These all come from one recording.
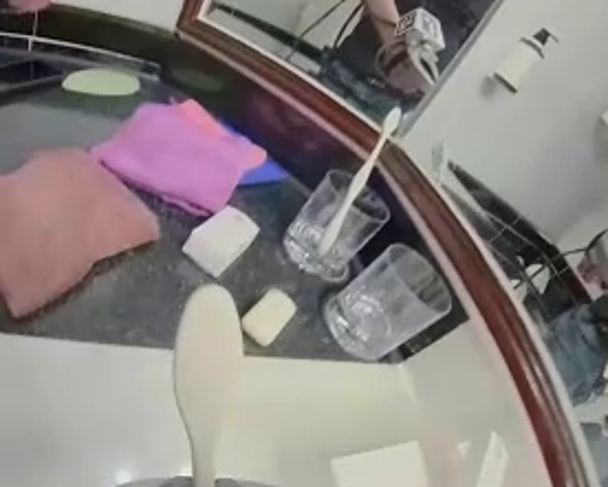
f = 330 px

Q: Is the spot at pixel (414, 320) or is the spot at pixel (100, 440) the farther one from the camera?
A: the spot at pixel (414, 320)
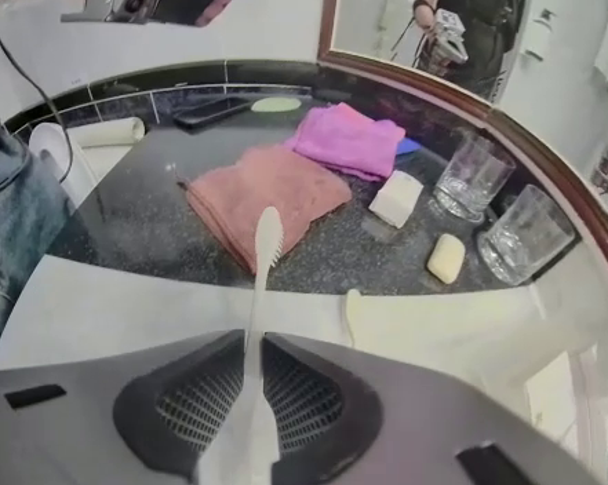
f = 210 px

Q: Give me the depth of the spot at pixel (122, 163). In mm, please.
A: 231 millimetres
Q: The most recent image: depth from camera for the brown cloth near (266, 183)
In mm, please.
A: 212 millimetres
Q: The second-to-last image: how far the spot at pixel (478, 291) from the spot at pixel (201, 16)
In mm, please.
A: 540 millimetres
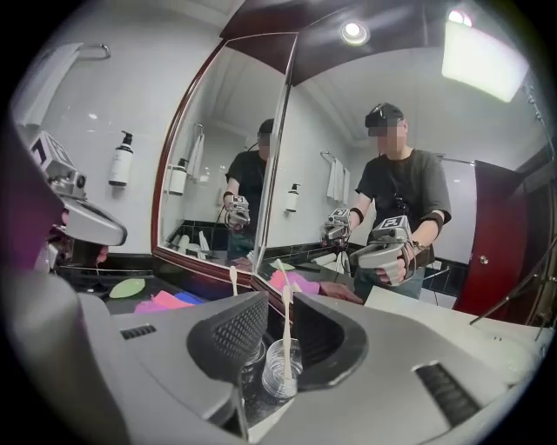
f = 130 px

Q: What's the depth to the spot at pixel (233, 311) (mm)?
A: 65 millimetres
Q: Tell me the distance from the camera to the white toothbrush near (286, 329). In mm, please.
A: 185 millimetres
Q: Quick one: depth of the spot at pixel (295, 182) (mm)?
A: 800 millimetres
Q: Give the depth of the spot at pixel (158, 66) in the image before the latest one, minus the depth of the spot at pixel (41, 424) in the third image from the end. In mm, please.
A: 222 millimetres
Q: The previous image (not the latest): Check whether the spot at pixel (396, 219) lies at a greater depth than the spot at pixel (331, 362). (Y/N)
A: Y
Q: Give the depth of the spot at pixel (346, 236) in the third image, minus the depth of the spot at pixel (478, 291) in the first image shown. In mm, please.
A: 198 millimetres
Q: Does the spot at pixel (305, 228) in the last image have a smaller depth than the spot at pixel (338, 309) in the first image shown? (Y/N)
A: N
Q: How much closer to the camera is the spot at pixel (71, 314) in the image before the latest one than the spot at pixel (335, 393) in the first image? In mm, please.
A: 169 millimetres
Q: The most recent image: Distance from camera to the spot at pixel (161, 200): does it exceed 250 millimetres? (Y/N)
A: Y
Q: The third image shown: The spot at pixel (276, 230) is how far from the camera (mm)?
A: 756 millimetres
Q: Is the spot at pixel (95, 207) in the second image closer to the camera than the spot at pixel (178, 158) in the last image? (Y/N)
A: Y
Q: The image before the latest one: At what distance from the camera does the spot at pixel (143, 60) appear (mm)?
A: 327 millimetres
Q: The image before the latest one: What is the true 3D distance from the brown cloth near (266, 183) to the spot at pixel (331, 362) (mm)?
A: 180 millimetres
